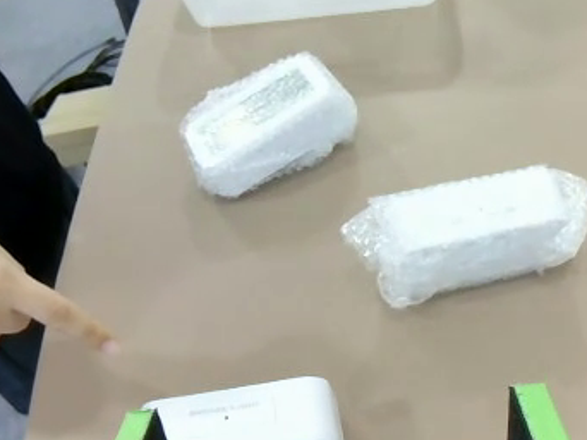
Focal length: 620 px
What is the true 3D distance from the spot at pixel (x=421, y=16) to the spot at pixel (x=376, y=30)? 5.4 cm or so.
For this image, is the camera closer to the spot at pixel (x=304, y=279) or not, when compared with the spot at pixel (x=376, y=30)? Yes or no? yes
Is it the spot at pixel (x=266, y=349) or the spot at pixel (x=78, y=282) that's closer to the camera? It looks like the spot at pixel (x=266, y=349) is nearer.
